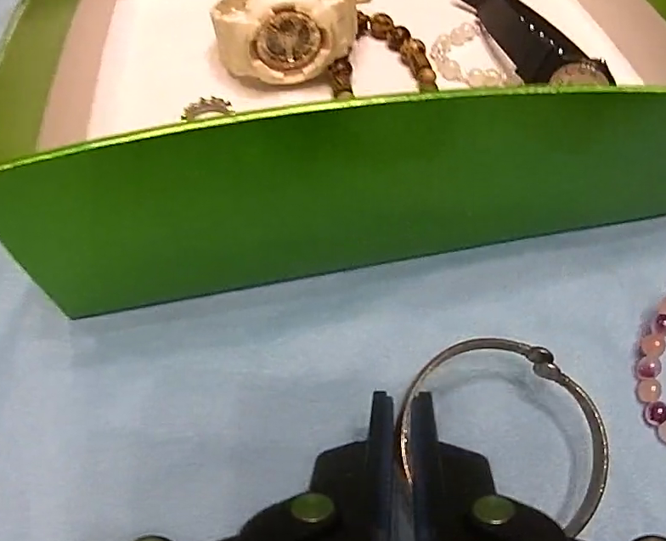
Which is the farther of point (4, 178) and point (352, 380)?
point (352, 380)

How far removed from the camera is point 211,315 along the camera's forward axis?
0.520 ft

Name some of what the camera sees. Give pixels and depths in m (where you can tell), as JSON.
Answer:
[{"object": "green box", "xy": [365, 194], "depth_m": 0.133}, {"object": "silver bangle", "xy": [586, 415]}]

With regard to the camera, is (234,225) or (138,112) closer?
(234,225)

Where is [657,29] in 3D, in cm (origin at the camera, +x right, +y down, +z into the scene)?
(15.9, -12.3, 20.4)

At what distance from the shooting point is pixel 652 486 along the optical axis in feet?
0.425

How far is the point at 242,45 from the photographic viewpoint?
19.0 centimetres

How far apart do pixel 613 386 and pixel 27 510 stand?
0.613 ft

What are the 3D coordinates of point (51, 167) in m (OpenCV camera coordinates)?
(-0.061, -0.022, 0.100)

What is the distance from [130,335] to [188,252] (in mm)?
38

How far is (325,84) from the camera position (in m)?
0.209

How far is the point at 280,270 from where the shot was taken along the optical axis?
0.157 m

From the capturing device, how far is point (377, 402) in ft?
0.401

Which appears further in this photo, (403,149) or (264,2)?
(264,2)

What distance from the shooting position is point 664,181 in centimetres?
15.7

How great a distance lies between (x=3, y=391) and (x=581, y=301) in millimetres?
195

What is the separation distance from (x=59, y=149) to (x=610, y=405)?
0.167m

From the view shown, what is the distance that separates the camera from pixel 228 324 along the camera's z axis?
15.7 centimetres
